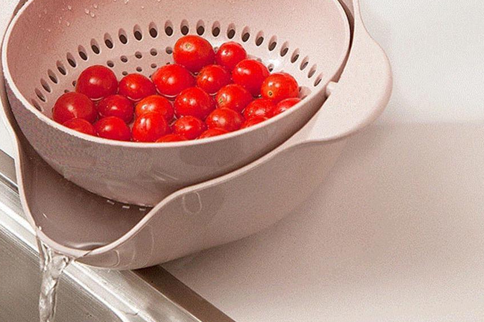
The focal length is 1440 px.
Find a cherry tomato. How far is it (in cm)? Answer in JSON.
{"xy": [74, 108], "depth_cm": 94.6}
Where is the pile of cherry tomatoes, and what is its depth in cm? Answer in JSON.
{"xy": [178, 96], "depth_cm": 96.5}
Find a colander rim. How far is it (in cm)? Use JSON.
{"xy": [186, 142], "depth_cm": 81.3}
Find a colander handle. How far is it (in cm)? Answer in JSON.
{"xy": [354, 91], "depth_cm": 82.3}
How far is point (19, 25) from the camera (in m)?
0.921
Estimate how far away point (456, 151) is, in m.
1.043
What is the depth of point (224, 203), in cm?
84.8
